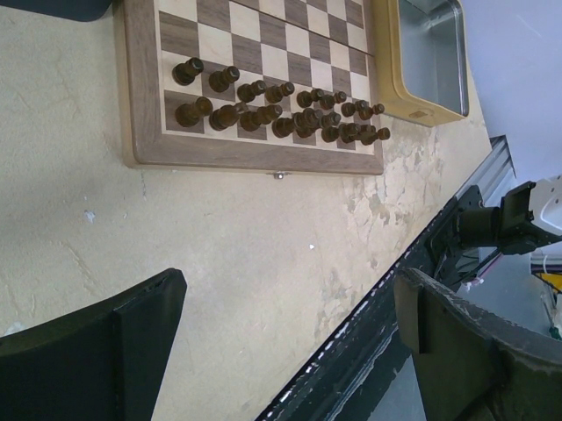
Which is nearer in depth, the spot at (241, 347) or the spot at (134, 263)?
the spot at (134, 263)
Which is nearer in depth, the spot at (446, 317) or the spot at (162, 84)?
the spot at (446, 317)
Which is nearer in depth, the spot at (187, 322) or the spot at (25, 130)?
the spot at (25, 130)
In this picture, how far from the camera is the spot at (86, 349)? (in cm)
8.6cm
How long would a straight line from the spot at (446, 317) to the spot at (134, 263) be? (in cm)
24.5cm
